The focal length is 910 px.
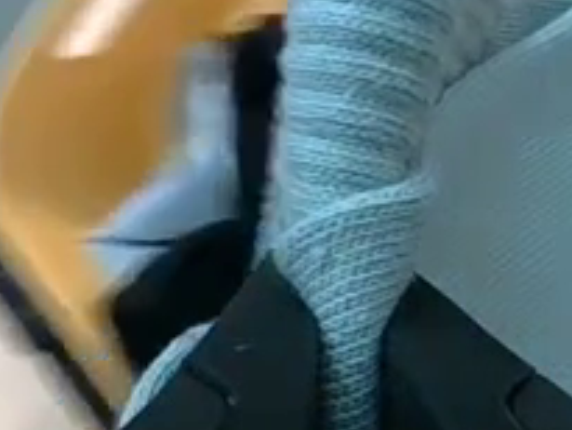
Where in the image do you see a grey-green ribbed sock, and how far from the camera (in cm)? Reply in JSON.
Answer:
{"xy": [397, 37], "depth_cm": 8.6}

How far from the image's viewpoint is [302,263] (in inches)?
3.39

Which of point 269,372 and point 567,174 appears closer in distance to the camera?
point 269,372

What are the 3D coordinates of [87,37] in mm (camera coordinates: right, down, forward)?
(-62, -55, 277)

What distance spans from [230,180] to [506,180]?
13.8cm

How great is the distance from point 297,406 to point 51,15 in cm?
21.9

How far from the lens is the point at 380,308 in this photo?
88 millimetres

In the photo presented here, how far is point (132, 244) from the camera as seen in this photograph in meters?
0.281

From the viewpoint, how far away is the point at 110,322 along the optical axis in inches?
9.68

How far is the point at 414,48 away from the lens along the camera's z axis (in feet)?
0.283

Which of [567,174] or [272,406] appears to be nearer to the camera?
[272,406]

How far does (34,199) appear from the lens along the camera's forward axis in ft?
0.950

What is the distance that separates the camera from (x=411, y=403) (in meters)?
0.075

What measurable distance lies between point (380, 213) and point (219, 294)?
0.501 feet

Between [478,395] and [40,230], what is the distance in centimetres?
23.2

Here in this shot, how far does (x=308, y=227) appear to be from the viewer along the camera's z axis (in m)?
0.086

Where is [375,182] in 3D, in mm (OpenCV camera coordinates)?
(8, -3, 86)

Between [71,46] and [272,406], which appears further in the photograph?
[71,46]
